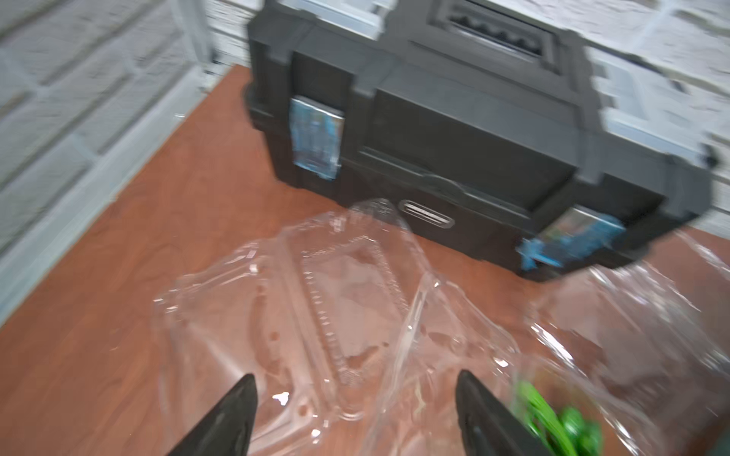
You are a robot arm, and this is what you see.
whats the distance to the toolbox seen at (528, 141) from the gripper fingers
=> 19.1 cm
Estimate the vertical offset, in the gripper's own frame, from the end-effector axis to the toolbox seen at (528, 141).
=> 5.8 cm up
